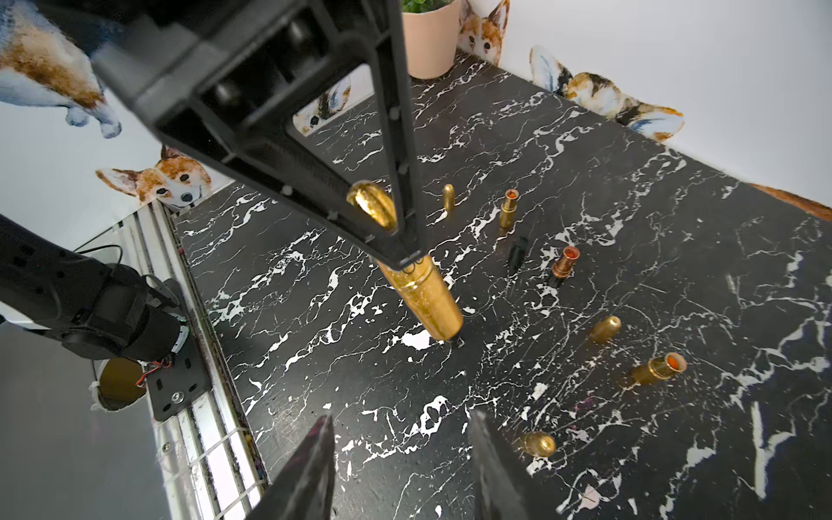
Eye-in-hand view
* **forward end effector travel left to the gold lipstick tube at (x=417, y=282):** 0.032 m
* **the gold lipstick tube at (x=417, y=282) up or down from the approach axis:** up
